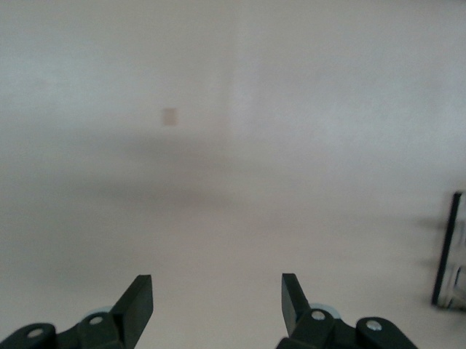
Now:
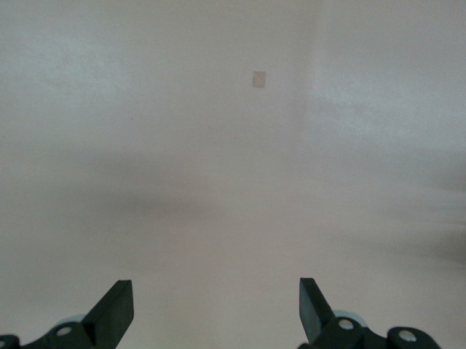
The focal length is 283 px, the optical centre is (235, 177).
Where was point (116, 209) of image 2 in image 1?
[33, 257]
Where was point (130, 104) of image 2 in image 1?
[36, 148]
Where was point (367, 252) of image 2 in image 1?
hidden
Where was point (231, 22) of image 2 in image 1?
[134, 57]
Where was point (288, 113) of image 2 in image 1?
[204, 152]
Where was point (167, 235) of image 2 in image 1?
[89, 283]
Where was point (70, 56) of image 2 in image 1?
out of view
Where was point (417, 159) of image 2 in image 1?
[349, 196]
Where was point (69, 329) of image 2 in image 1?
on the gripper
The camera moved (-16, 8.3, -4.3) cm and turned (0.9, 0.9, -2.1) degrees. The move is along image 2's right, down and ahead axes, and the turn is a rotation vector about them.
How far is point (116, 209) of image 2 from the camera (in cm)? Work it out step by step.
In image 1: (33, 257)
Lens distortion: small
Corrected for the turn = (33, 257) rotated by (-0.9, -0.9, 2.1) degrees = (22, 255)
Shift in x = 22 − 116 = -94 px
Pixels from centre = 22 − 235 = -213 px
Depth = (focal length × move right − pixels from centre × move ahead) / shift = (283 × (-16) − (-213) × (-4.3)) / (-94) = (-4528 − 915.9) / (-94) = -5443.9 / (-94) = 57.9 cm
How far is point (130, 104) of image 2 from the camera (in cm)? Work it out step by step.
In image 1: (36, 148)
Lens distortion: small
Corrected for the turn = (36, 148) rotated by (-0.9, -0.9, 2.1) degrees = (31, 145)
Shift in x = 31 − 130 = -99 px
Pixels from centre = 31 − 235 = -204 px
Depth = (focal length × move right − pixels from centre × move ahead) / shift = (283 × (-16) − (-204) × (-4.3)) / (-99) = (-4528 − 877.2) / (-99) = -5405.2 / (-99) = 54.6 cm
